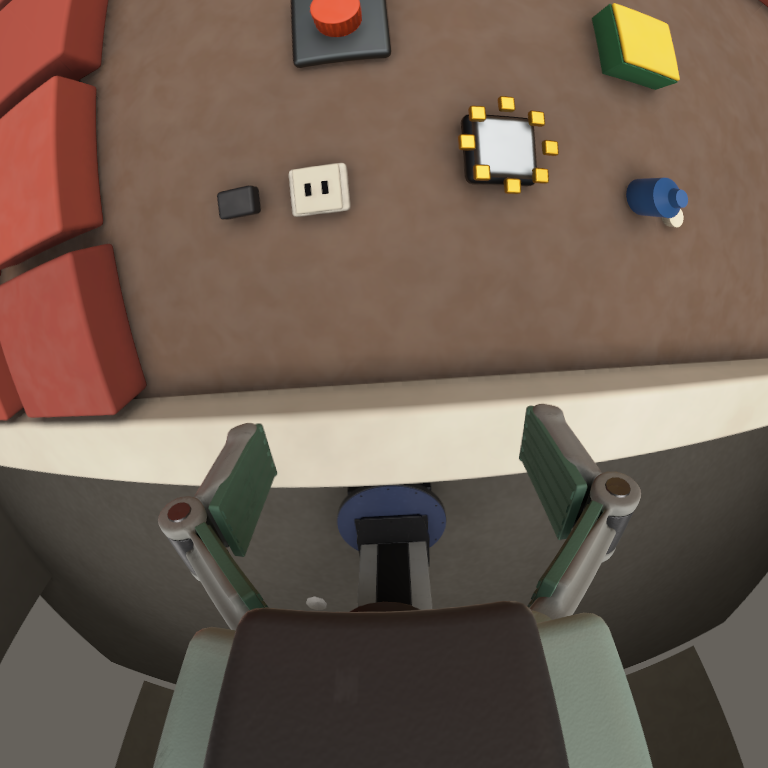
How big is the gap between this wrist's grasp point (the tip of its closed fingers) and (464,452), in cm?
34.2

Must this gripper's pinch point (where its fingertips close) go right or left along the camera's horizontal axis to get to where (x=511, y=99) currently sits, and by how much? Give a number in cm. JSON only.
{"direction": "right", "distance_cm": 13.5}

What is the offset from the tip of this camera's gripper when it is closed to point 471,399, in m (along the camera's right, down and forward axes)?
(0.103, -0.002, 0.305)

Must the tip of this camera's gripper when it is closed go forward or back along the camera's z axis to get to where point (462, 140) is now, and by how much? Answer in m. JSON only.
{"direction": "forward", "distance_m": 0.190}

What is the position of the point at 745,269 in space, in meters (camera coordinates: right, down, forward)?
(0.656, -0.208, 0.411)

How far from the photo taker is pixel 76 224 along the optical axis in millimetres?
341

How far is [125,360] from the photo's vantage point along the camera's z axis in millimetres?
458

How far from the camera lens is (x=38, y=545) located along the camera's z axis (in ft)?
6.97

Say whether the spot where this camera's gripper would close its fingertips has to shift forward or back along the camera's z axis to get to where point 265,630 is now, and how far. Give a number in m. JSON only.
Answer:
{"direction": "back", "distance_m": 0.105}

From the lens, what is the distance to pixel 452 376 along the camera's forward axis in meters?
0.51

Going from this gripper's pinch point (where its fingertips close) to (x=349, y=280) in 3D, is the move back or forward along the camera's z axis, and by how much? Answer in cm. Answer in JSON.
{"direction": "forward", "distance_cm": 31.8}

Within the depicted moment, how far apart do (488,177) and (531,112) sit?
9.9 centimetres

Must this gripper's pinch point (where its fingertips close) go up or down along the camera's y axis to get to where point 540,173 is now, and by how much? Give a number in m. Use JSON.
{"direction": "up", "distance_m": 0.255}

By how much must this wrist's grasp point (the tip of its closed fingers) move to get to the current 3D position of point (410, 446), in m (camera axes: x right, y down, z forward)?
(0.029, 0.056, 0.317)

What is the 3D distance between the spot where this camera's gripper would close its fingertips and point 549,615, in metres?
0.08

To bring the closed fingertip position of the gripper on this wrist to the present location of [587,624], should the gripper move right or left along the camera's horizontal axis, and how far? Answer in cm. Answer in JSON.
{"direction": "right", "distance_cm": 2.8}

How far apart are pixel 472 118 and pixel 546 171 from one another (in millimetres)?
101

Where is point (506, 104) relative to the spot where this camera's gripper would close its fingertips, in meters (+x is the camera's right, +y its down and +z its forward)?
(0.129, -0.325, 0.168)

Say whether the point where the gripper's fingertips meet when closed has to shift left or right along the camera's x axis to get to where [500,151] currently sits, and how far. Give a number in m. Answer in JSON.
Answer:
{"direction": "right", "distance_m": 0.126}
